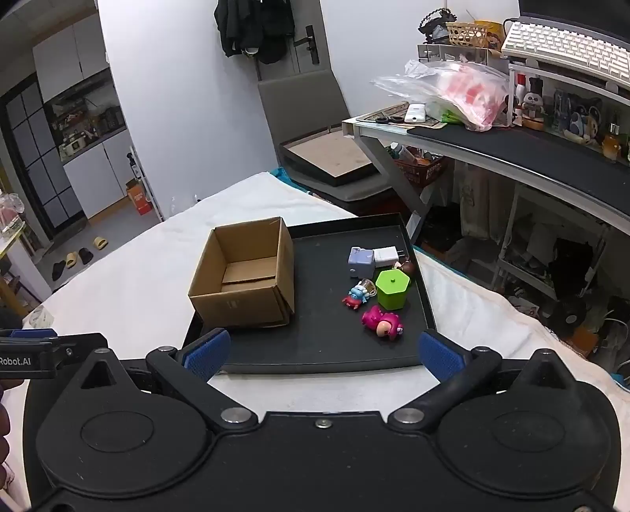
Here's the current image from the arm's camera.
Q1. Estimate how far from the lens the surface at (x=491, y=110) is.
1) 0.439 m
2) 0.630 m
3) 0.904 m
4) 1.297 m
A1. 1

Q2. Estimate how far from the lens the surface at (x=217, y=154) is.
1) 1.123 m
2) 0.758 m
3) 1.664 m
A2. 3

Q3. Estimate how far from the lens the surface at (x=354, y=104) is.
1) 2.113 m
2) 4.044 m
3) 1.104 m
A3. 3

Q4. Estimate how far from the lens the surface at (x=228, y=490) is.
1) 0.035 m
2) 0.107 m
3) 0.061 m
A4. 1

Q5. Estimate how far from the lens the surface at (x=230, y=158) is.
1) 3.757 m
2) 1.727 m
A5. 2

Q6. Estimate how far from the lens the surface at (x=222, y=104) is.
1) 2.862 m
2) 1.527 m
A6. 2

